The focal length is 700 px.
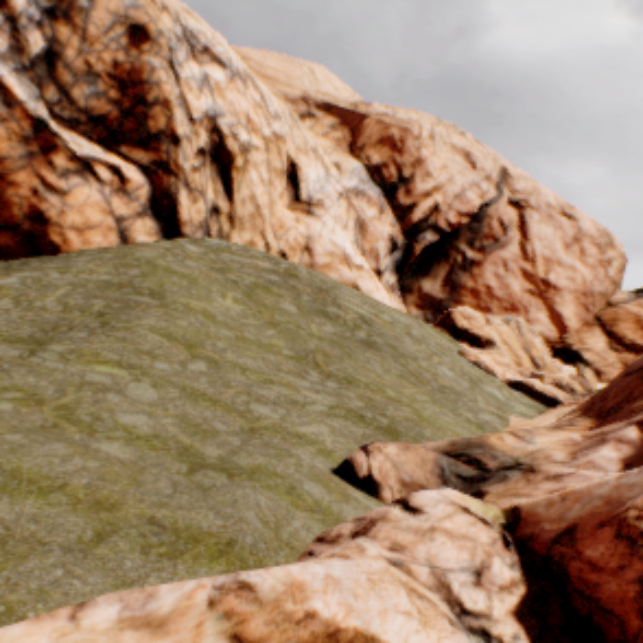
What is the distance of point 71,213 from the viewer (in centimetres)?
3046

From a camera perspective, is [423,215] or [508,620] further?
[423,215]

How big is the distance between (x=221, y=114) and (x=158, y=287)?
14481mm

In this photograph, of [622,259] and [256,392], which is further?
[622,259]

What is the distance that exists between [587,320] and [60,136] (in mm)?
44642

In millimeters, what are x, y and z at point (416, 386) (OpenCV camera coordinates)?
(3322, 2381, 24587)

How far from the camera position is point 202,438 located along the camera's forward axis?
47.4 feet

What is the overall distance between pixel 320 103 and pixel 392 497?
45701mm

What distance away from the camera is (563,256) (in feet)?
196

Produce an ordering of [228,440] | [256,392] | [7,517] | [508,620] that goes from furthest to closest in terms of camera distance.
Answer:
[256,392], [228,440], [7,517], [508,620]

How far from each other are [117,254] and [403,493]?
17.7m

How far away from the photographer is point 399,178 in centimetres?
5278

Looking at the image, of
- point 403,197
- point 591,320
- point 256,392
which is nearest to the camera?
point 256,392

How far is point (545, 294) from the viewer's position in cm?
5849

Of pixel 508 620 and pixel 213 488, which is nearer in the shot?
pixel 508 620

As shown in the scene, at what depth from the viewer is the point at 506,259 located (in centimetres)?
5792

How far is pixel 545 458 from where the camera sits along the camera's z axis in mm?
15135

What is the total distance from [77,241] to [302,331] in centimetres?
1160

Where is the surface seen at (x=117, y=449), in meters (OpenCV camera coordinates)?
(-3.90, 2.47, 13.00)

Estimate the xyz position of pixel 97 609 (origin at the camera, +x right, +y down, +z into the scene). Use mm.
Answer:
(-2529, 3245, 7410)

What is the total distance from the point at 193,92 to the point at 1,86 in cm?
907

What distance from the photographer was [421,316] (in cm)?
5595

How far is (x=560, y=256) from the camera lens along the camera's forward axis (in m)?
59.8
